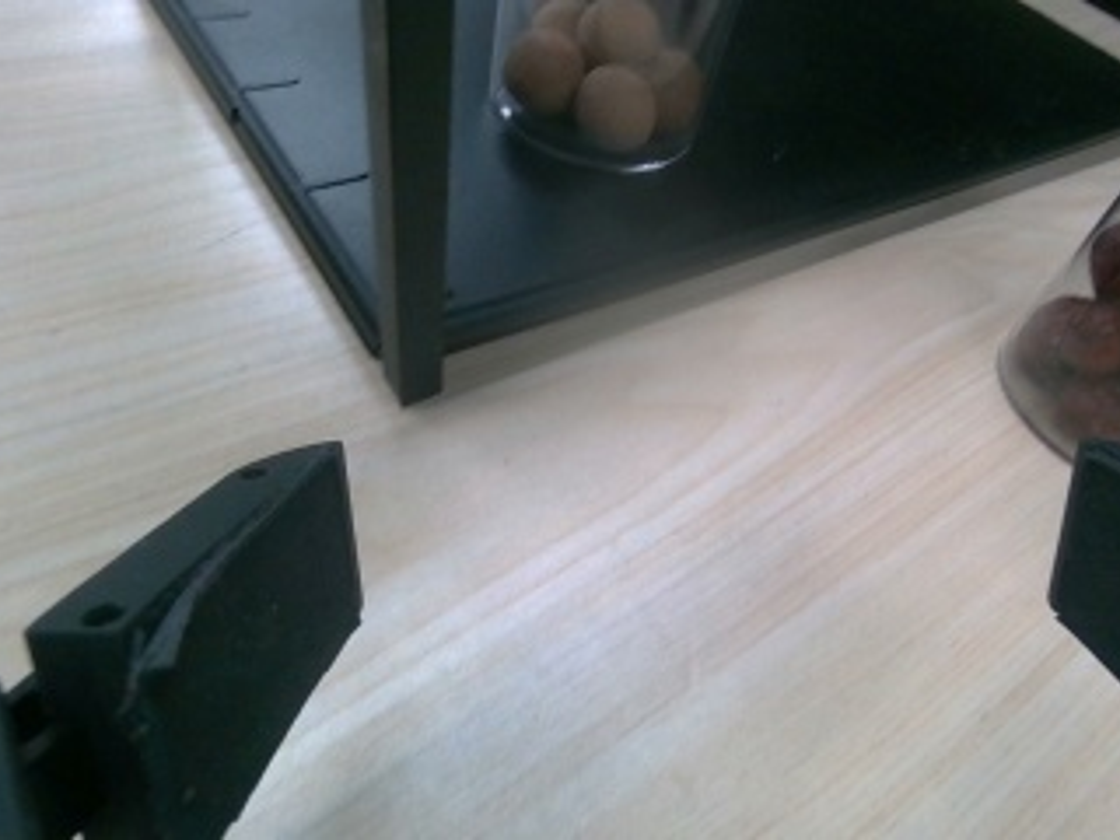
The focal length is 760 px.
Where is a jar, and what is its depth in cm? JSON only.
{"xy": [607, 61], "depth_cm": 19.8}
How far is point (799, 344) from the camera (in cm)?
20.6
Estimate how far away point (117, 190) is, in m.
0.190
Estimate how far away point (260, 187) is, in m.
0.202
